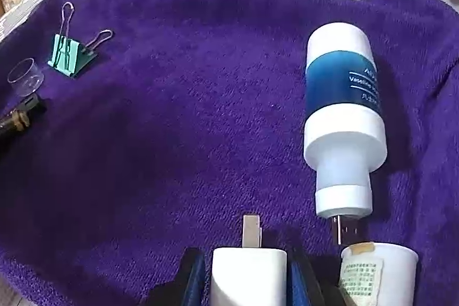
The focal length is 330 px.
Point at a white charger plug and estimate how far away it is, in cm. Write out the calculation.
Location: (247, 297)
Edge pixels: (211, 272), (287, 274)
Size in the image = sqrt((287 - 211)^2 + (274 - 272)^2) = 76 px
True size ≈ 2.5 cm
Depth = focal length * true size / size in the image = 330 * 2.5 / 76 = 10.9 cm
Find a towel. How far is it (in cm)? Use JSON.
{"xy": [159, 142], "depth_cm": 17.0}
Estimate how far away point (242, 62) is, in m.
0.194
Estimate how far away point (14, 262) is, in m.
0.107
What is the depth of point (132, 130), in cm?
17.7
